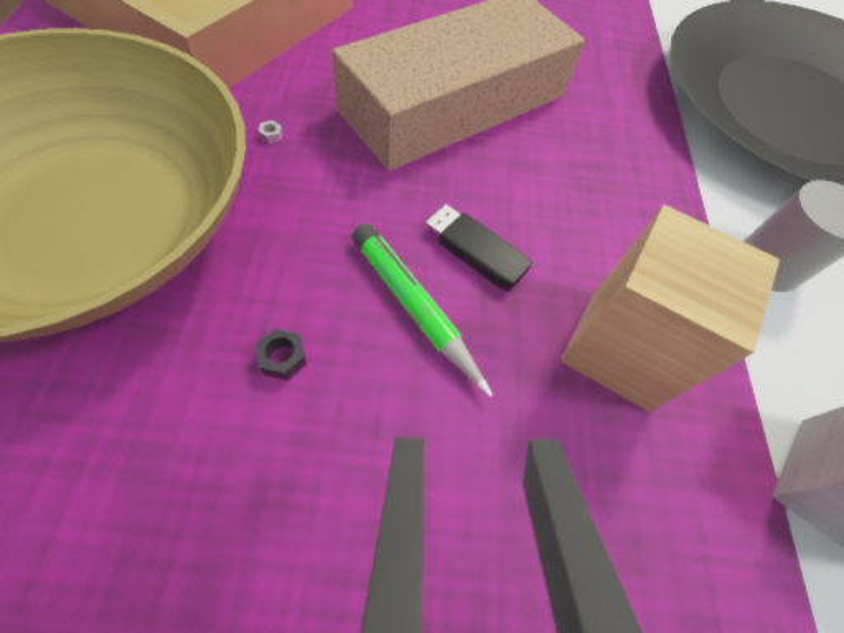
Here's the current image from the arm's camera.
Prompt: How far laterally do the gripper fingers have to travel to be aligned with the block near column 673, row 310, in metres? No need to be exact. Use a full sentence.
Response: The TCP must translate sideways to align with the block near column 673, row 310, by 0.06m right.

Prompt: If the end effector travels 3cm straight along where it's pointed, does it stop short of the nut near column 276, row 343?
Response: Yes.

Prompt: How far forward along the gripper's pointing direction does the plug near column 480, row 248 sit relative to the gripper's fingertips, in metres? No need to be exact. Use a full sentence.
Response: In the gripper's forward direction, the gap from the tips to the plug near column 480, row 248 measures 0.12m.

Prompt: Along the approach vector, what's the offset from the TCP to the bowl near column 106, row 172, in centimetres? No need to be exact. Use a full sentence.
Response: Depth-wise, along the approach, the bowl near column 106, row 172 lies in front of the fingers by 14cm.

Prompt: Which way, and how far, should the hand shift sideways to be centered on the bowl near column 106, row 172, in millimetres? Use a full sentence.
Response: Centering the tool tip on the bowl near column 106, row 172 calls for a sideways translation of 153mm left.

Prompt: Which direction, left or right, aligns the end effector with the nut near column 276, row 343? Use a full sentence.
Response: From the hand's current position, the nut near column 276, row 343 is to the left.

